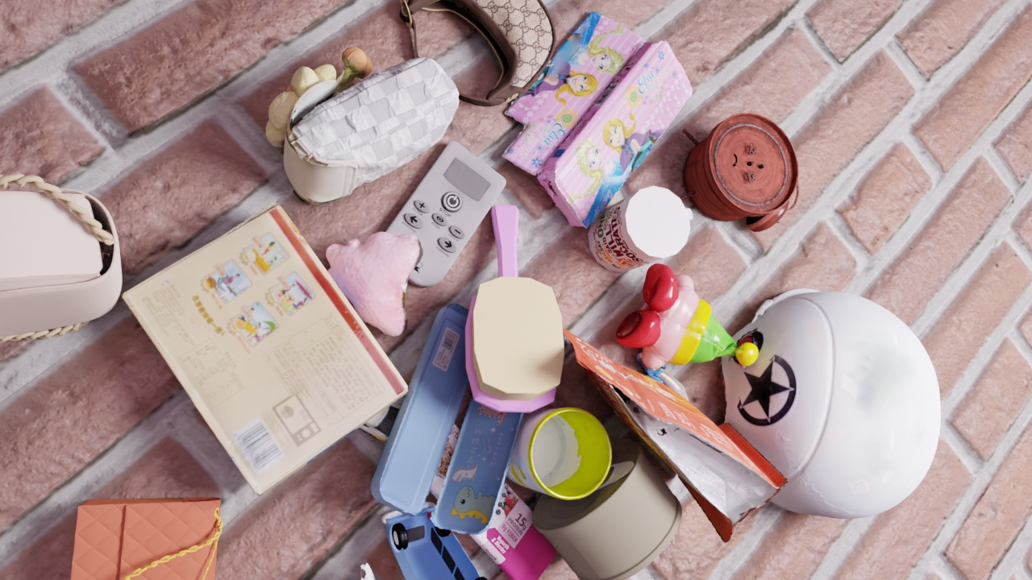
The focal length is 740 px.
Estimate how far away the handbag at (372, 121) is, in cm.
70.3
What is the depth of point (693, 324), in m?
0.749
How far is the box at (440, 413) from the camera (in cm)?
70.3
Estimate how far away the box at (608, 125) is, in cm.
81.6
